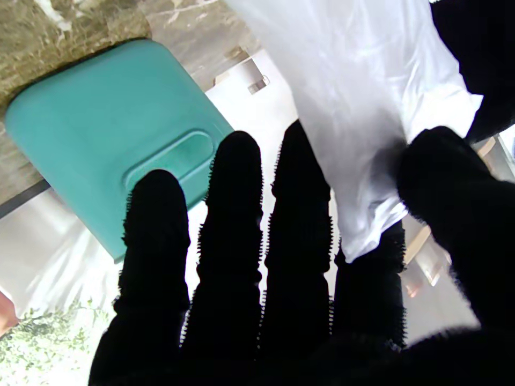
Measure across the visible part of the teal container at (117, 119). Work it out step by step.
Real size ~ 14.6 cm
Edges: (55, 191), (192, 80)
Size in pixels = sqrt((192 - 55)**2 + (191 - 80)**2) = 176 px
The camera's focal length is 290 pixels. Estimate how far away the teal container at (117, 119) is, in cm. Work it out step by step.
Depth = focal length * real size / size in pixels = 290 * 14.6 / 176 = 24.1 cm
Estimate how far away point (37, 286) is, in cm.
47.8
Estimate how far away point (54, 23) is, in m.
0.182
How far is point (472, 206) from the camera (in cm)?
6.2
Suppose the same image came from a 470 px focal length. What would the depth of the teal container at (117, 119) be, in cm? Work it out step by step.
Depth = focal length * real size / size in pixels = 470 * 14.6 / 176 = 39.0 cm
